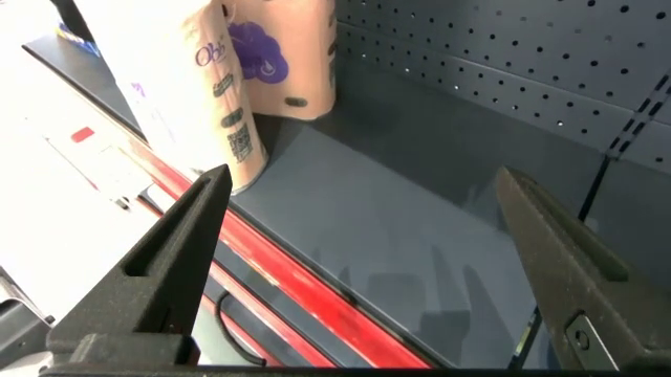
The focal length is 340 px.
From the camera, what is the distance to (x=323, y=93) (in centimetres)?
40.2

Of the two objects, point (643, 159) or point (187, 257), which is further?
point (643, 159)

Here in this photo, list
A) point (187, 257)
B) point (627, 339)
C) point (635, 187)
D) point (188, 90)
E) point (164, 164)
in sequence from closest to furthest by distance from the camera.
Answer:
1. point (627, 339)
2. point (187, 257)
3. point (188, 90)
4. point (635, 187)
5. point (164, 164)

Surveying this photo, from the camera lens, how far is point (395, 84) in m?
0.462

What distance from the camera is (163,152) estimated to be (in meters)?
0.371

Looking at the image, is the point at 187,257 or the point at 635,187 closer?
the point at 187,257

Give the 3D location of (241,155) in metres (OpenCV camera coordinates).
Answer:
(-0.090, -0.032, 0.334)

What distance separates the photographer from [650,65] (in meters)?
0.296

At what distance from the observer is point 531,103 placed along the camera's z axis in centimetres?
38.4

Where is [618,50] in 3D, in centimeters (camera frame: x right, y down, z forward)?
(25.4, -12.3, 30.3)

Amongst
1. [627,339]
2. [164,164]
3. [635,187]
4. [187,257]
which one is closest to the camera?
[627,339]

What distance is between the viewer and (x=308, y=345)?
67.0cm

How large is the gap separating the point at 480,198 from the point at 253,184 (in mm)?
235

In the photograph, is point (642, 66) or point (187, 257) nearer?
point (187, 257)

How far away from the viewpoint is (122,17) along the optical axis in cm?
23.7

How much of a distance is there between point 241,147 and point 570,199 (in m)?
0.322

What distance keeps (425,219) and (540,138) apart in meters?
0.180

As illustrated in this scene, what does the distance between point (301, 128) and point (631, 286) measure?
372mm

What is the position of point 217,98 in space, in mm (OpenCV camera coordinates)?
(-95, -73, 279)

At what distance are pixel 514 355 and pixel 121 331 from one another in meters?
0.270

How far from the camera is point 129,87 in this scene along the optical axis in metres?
0.315

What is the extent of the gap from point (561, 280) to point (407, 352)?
0.200 m

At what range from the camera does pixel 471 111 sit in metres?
0.419
